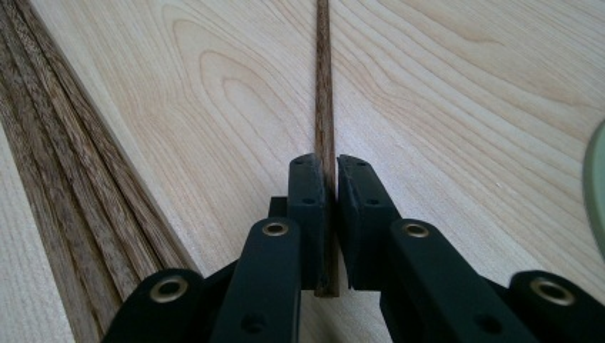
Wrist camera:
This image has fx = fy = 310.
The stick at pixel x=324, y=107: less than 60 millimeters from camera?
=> No
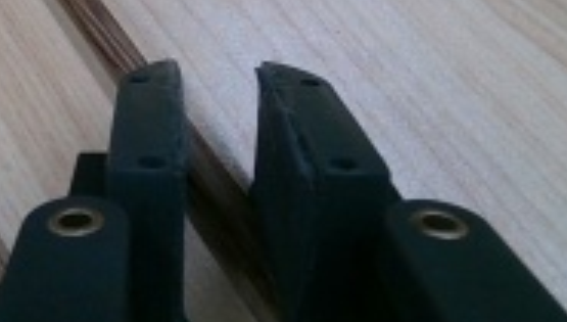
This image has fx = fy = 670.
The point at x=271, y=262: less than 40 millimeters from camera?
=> No
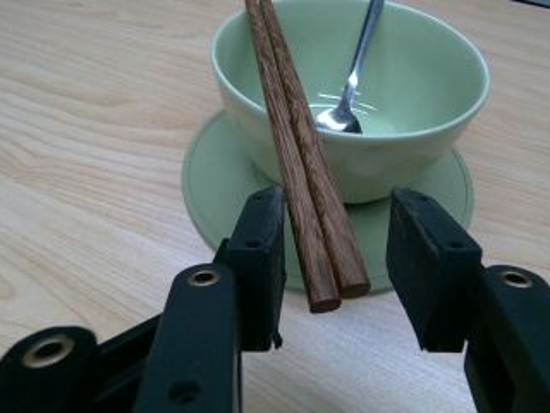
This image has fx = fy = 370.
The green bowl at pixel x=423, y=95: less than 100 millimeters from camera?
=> No
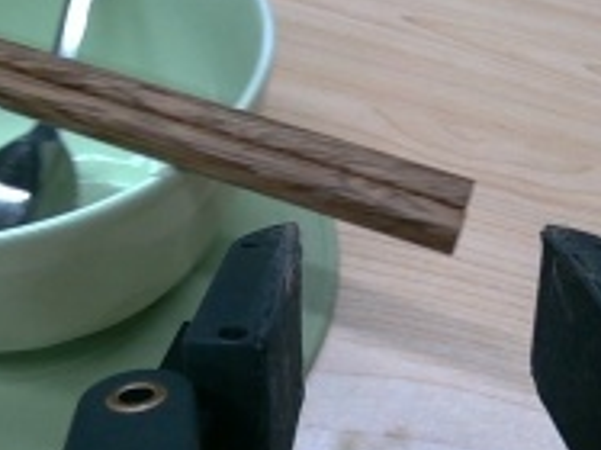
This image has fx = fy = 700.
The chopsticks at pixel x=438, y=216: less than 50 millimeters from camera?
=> No
